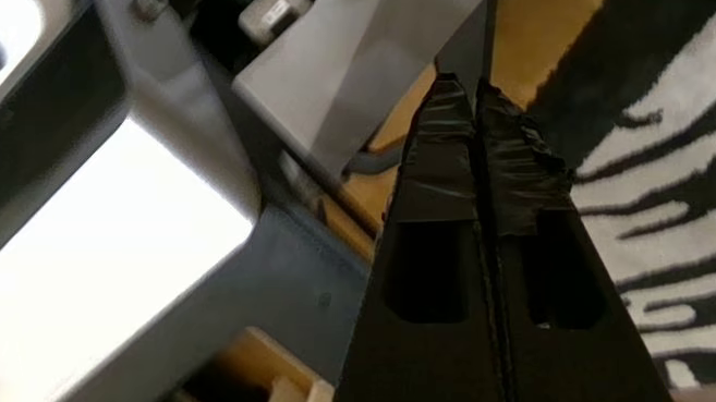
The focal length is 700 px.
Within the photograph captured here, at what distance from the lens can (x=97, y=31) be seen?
19.8 cm

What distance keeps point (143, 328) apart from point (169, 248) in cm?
3.8

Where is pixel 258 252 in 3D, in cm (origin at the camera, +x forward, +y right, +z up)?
(21.9, -3.0, -1.5)

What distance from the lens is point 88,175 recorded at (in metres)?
0.205

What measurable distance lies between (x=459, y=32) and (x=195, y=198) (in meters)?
0.220

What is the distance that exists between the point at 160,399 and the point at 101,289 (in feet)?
0.175

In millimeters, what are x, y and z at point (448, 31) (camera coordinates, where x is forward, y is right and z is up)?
(377, 50, 94)

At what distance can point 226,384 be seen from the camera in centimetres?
26.4

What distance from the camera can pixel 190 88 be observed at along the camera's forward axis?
0.221 meters

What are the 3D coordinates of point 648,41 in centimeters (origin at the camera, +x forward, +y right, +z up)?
(59.1, 25.6, 14.0)

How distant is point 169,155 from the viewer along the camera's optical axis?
198mm

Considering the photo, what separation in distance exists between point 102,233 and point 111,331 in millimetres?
42

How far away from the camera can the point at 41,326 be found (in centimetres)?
24.5

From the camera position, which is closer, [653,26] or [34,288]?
[34,288]

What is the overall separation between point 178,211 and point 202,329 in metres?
0.049

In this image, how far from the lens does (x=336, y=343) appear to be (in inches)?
9.44

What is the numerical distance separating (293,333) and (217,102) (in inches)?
3.17

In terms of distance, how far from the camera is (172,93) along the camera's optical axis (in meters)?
0.209

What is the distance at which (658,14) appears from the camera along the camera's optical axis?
1.866ft
